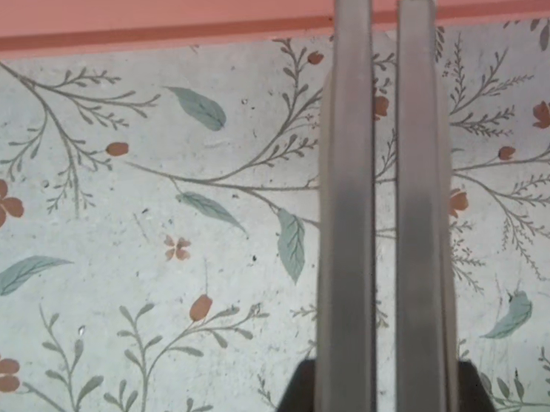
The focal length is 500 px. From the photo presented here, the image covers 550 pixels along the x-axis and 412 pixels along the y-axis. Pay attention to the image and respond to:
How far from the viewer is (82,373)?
23.8 centimetres

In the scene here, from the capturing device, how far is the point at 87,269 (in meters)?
0.230

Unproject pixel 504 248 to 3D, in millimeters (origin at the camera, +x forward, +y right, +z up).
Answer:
(222, 108, -20)

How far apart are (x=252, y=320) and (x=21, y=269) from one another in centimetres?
9.2

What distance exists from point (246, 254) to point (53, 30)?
11.3 centimetres

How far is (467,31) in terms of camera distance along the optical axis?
8.01 inches

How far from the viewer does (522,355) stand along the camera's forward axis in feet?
0.761

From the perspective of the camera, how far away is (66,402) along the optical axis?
241mm

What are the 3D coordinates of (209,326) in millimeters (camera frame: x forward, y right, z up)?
(233, -24, -45)

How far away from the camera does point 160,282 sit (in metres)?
0.230

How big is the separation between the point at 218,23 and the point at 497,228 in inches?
5.95

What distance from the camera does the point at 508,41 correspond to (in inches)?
8.00

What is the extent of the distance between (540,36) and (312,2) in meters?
0.107

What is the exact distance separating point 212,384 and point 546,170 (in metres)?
0.173

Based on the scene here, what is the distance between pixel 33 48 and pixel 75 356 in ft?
0.380

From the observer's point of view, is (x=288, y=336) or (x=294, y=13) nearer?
(x=294, y=13)

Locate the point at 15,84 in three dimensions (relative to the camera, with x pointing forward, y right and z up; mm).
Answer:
(217, -98, 47)

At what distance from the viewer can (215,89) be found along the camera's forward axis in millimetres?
214

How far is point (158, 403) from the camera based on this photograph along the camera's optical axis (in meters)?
0.240

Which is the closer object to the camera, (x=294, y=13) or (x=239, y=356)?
(x=294, y=13)
